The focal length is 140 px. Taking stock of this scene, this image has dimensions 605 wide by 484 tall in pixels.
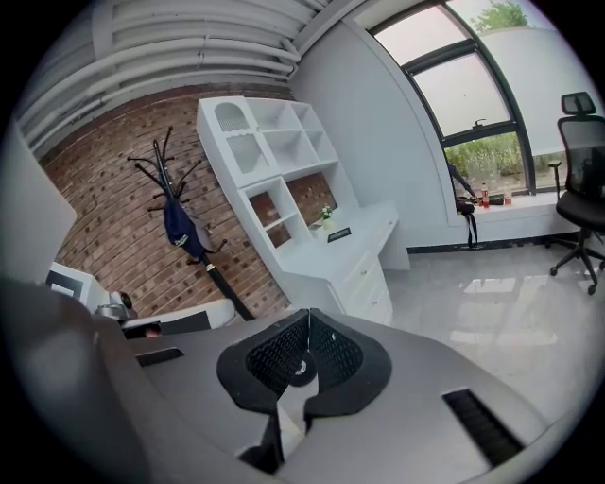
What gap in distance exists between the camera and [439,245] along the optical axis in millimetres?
1193

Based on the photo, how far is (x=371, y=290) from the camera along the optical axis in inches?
27.67

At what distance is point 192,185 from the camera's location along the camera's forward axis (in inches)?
29.12

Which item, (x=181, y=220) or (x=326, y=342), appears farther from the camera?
(x=181, y=220)

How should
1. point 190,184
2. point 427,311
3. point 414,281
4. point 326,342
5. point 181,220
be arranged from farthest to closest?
point 414,281, point 427,311, point 190,184, point 181,220, point 326,342

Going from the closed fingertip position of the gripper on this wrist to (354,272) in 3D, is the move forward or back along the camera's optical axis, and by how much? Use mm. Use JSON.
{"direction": "forward", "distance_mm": 511}

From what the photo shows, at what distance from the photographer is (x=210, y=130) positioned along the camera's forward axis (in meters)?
0.56

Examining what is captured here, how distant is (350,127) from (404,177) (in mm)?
723

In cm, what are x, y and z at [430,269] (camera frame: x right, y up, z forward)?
(115.1, -27.2, 112.0)

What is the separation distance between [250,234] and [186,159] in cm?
70.2

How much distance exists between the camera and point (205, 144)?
0.68 metres

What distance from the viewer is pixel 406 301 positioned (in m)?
1.00

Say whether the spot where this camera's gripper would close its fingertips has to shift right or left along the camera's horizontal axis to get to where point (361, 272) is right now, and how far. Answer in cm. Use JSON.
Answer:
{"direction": "right", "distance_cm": 25.0}

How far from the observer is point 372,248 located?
0.74m

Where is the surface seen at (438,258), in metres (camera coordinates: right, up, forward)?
(1.313, -0.175, 1.177)

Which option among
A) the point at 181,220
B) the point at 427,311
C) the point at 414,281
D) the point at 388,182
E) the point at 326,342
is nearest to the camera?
the point at 326,342

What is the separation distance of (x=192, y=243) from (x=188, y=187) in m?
0.48

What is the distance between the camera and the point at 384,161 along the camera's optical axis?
116.5 cm

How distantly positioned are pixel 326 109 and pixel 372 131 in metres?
0.57

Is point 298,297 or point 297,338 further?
point 298,297

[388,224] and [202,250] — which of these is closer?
[202,250]

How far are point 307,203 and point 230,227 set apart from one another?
73.0 cm

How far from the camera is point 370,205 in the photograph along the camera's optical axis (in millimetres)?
1247

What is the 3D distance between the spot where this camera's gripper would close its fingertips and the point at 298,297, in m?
0.81

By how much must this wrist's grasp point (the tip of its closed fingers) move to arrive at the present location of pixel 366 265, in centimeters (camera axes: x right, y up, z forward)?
(28.7, -6.6, 57.9)

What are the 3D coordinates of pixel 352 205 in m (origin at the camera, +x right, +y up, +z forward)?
(0.419, 0.362, 1.384)

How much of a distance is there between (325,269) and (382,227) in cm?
50.7
